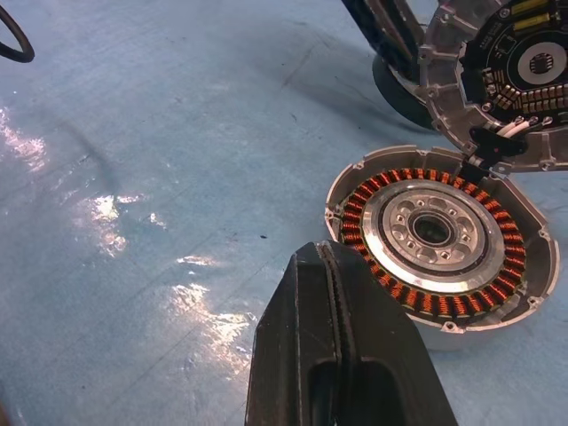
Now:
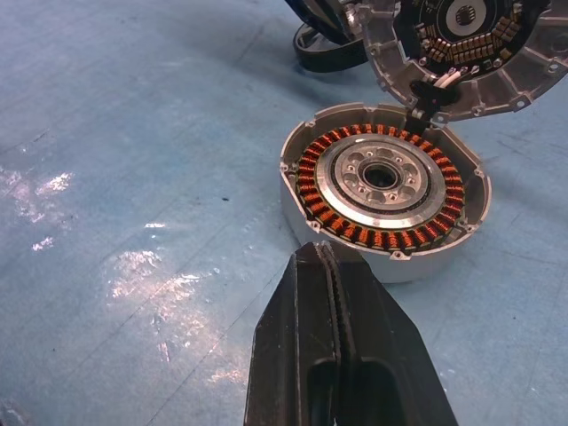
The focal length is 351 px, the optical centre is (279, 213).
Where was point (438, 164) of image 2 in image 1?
[497, 219]
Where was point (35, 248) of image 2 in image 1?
[73, 274]
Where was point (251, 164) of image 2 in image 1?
[292, 200]
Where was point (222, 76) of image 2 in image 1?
[267, 103]
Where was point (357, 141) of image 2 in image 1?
[407, 188]
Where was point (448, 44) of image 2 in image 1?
[518, 92]
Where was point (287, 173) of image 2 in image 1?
[332, 218]
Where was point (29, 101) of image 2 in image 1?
[79, 120]
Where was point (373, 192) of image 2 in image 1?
[423, 248]
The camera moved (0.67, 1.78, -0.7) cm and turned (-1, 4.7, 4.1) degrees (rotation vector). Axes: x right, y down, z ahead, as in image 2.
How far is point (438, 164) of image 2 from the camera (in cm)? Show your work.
Same point in image 1: (497, 219)
Lens distortion: small
With the camera's turn undone = (497, 219) rotated by (1, -4.7, -4.1) degrees = (459, 199)
Parallax in y = 199 - 164 = 35 px
Pixels from centre = 199 - 213 = -14 px
Depth = (focal length * move down - pixels from centre * move ahead) / parallax = (351 * 1.78 - (-14) * (-0.7)) / 35 = (624.78 - 9.8) / 35 = 614.98 / 35 = 17.6 cm
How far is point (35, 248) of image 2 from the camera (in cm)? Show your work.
Same point in image 1: (73, 274)
Lens distortion: small
With the camera's turn undone = (73, 274) rotated by (1, -4.7, -4.1) degrees = (38, 287)
Parallax in y = 287 - 248 = 39 px
Pixels from centre = 287 - 213 = 74 px
Depth = (focal length * move down - pixels from centre * move ahead) / parallax = (351 * 1.78 - 74 * (-0.7)) / 39 = (624.78 - (-51.8)) / 39 = 676.58 / 39 = 17.3 cm
